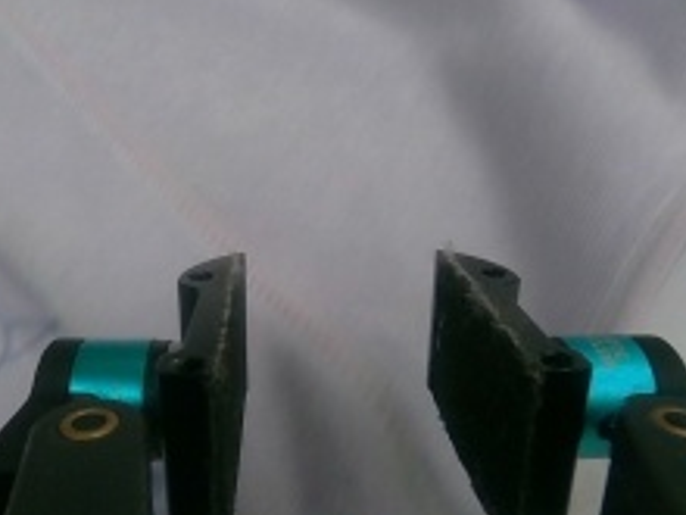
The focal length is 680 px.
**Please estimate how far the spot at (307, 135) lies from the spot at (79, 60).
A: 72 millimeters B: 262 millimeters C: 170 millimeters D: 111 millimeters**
A

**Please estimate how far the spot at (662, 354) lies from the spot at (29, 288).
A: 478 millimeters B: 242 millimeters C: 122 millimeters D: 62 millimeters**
C

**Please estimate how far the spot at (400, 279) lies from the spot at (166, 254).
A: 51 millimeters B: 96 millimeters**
A

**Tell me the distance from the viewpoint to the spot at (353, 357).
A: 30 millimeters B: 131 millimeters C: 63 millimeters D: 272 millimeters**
B

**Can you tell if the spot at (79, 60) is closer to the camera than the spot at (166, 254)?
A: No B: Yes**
A

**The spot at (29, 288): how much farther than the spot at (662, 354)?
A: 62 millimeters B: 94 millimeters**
A

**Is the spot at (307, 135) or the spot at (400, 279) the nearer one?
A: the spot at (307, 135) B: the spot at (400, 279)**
B

